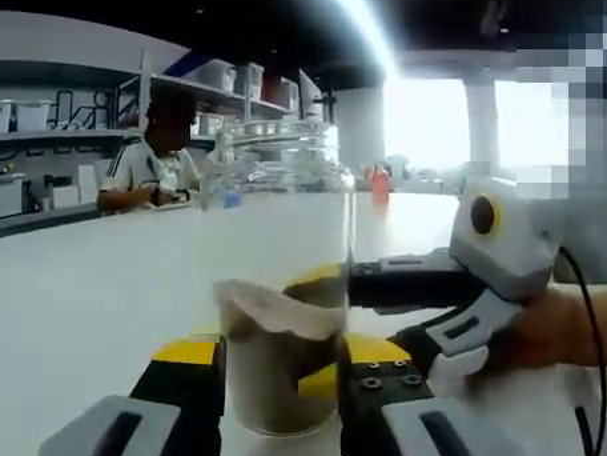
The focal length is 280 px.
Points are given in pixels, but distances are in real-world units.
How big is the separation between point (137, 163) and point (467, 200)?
125.2 centimetres

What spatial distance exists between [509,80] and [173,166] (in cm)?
530.0

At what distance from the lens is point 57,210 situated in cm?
133.0

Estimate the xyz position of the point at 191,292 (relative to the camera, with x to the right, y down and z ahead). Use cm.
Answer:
(-14.1, 8.4, 33.1)

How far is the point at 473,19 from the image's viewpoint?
2.331 meters

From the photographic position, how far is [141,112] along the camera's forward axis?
74.45 inches

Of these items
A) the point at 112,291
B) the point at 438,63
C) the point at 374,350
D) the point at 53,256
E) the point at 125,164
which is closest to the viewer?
the point at 374,350

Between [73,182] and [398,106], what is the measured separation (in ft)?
16.256

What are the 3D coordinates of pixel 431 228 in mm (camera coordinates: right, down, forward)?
(315, 6, 641)

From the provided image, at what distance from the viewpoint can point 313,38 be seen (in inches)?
129.66

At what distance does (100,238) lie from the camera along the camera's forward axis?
0.582m

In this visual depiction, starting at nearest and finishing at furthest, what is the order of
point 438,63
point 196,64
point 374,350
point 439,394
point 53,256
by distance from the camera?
point 374,350
point 439,394
point 53,256
point 196,64
point 438,63

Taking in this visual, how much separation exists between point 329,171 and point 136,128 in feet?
7.914

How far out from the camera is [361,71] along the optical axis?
14.596 ft

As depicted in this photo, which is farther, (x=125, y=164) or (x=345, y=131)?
(x=345, y=131)

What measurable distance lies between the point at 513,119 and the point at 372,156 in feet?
9.240

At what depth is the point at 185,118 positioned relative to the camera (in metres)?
1.123

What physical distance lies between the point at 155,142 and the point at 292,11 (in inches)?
102.82

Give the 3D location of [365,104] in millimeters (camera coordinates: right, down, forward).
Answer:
(1179, -2279, 4822)

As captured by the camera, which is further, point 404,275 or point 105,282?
point 105,282

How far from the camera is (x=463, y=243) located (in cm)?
15.6

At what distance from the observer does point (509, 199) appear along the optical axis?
12.1 cm

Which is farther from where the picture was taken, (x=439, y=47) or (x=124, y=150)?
(x=439, y=47)
